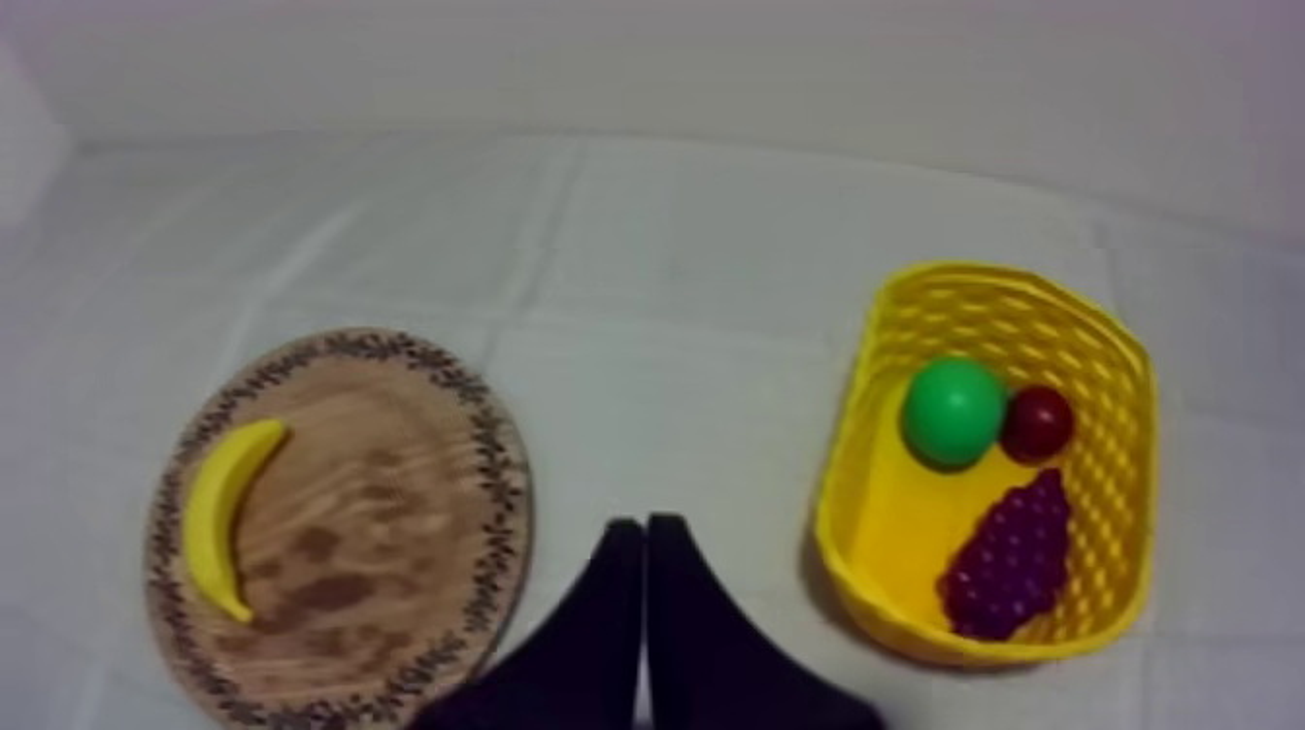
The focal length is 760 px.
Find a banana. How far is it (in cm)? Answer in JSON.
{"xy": [228, 509], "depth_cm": 45.2}
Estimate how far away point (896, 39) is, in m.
0.526
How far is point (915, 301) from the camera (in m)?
0.432
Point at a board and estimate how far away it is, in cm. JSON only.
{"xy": [377, 532], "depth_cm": 45.9}
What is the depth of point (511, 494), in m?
0.460
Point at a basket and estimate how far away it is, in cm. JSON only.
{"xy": [876, 532], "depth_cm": 44.1}
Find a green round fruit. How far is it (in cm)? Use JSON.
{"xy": [954, 410], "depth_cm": 42.5}
